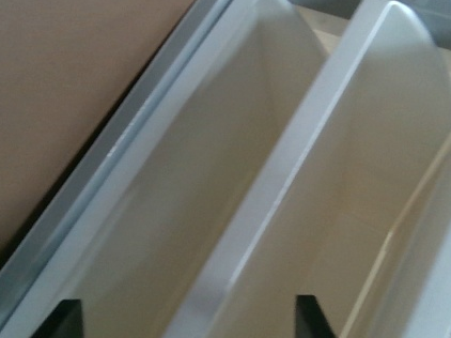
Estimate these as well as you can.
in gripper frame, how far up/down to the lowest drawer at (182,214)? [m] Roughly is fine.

0.03 meters up

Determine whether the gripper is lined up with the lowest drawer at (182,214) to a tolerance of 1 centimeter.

no

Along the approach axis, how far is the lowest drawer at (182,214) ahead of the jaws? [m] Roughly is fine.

roughly 0.05 meters

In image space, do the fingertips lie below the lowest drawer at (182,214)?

yes

